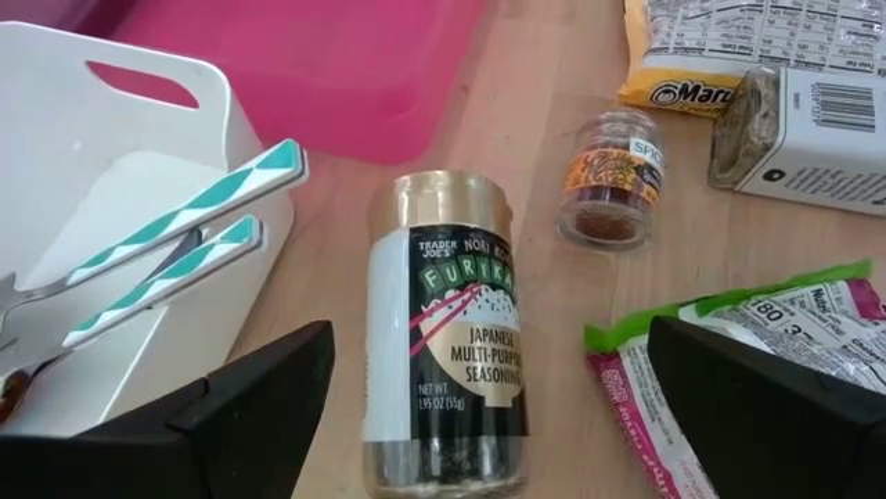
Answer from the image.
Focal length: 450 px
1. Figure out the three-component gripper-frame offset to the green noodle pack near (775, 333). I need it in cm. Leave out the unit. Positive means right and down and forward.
(10.7, 2.6, 4.3)
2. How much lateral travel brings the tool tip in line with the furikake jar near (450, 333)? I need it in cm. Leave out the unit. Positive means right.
-0.9
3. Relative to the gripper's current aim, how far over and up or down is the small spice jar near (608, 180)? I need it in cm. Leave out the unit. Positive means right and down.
(5.5, -2.1)
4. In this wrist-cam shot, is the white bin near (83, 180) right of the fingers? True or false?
False
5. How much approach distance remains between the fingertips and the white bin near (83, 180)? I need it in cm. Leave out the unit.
14.5
